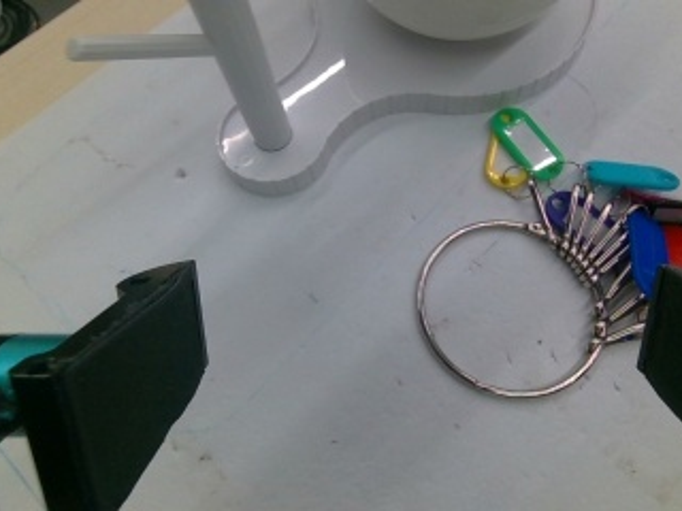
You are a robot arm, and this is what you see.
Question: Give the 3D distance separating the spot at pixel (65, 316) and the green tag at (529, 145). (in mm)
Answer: Roughly 250 mm in a straight line.

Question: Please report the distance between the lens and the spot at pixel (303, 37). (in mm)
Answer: That's 267 mm.

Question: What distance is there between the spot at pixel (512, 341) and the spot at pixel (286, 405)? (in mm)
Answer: Looks like 108 mm.

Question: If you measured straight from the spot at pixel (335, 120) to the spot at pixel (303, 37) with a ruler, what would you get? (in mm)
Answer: About 62 mm apart.

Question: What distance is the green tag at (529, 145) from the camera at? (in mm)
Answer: The green tag at (529, 145) sits about 239 mm away.

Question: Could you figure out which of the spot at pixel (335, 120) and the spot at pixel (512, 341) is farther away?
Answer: That's the spot at pixel (335, 120).

